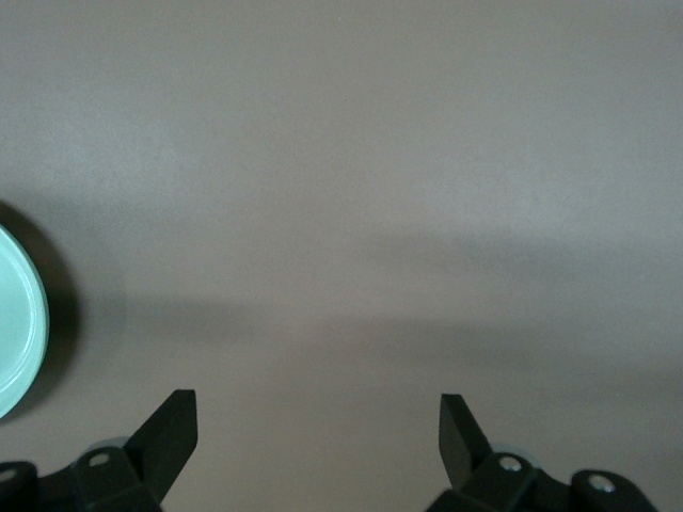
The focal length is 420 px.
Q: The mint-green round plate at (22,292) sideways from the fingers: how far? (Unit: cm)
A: left by 24.1 cm
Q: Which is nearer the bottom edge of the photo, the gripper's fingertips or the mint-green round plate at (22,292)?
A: the gripper's fingertips
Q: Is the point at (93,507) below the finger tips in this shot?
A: yes
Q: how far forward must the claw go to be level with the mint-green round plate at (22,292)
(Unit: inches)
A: 6.2 in
